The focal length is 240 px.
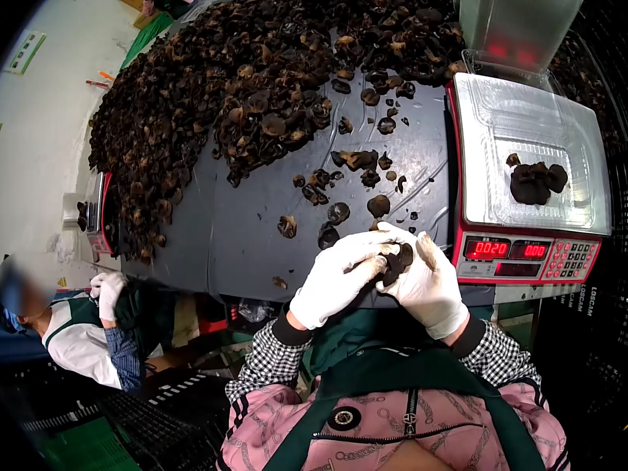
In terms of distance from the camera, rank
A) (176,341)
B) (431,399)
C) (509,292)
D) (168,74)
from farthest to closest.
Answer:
1. (176,341)
2. (168,74)
3. (509,292)
4. (431,399)

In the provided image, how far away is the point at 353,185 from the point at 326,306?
213 millimetres

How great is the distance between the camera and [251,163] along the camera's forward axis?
0.46 m

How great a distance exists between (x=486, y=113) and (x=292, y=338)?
16.11 inches

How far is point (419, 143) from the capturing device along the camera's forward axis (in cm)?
35.8

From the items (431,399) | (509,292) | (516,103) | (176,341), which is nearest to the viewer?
(431,399)

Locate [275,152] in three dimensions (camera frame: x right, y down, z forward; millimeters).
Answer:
(-74, -156, 434)

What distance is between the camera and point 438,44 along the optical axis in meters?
0.28

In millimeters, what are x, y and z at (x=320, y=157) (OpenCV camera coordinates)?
(11, -139, 418)

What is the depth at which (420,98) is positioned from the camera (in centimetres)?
35.3

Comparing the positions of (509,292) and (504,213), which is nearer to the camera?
(504,213)

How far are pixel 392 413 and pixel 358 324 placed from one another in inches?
9.95

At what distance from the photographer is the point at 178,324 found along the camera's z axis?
842 millimetres

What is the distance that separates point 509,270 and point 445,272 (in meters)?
0.13

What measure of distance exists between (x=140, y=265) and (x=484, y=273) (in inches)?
34.43

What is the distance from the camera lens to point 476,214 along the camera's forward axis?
0.787ft

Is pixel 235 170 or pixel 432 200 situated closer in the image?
pixel 432 200

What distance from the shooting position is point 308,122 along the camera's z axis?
39.1cm

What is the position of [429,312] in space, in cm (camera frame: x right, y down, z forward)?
(14.7, 10.0, 27.4)

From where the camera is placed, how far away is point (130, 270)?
0.65 metres

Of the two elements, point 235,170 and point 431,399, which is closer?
point 431,399

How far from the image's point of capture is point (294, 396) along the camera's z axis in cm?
28.0

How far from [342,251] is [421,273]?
0.12m
